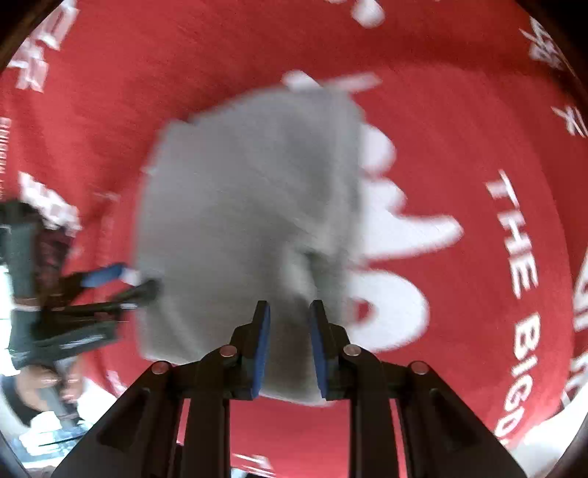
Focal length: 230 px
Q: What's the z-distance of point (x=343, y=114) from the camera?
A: About 17.2 centimeters from the camera.
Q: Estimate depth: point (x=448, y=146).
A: 13.7 centimeters or so.
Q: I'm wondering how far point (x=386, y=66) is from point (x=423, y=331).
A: It's about 26.3 centimeters.
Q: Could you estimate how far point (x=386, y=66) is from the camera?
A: Depth: 17.5 centimeters.
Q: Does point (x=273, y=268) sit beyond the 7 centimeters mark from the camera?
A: Yes
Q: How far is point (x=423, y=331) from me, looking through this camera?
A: Around 11.8 centimeters.
